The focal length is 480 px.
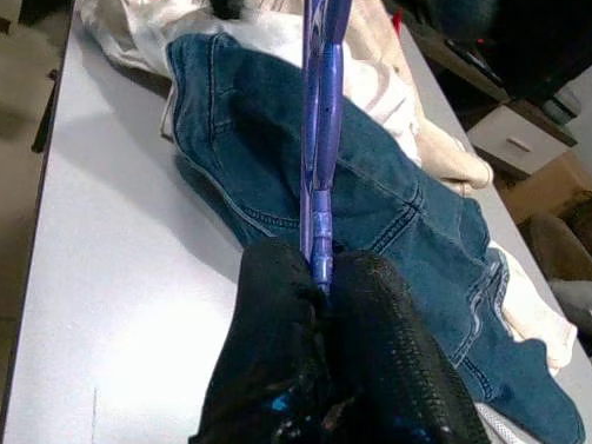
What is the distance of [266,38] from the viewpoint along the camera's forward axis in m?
0.380

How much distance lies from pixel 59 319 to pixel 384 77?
1.030ft

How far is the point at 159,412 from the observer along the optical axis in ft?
0.816

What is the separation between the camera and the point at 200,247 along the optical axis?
333 mm

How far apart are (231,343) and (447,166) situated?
1.995 ft

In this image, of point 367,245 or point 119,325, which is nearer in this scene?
point 119,325

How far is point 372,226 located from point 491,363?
0.622 feet

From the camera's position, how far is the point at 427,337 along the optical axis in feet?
0.222

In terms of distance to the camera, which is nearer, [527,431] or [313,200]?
[313,200]

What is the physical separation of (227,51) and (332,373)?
32.3 centimetres

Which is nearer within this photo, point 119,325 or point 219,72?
point 119,325

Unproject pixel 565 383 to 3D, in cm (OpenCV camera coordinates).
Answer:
(31.0, 18.6, 56.1)

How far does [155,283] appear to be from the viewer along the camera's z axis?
11.58 inches

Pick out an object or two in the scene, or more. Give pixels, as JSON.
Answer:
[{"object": "blue plastic hanger", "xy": [316, 99]}]

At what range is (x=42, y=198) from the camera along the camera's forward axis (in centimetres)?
28.5

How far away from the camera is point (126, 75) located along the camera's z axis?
15.62 inches

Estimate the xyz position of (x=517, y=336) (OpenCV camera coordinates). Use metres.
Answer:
(0.247, 0.128, 0.544)

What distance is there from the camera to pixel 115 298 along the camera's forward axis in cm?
27.2
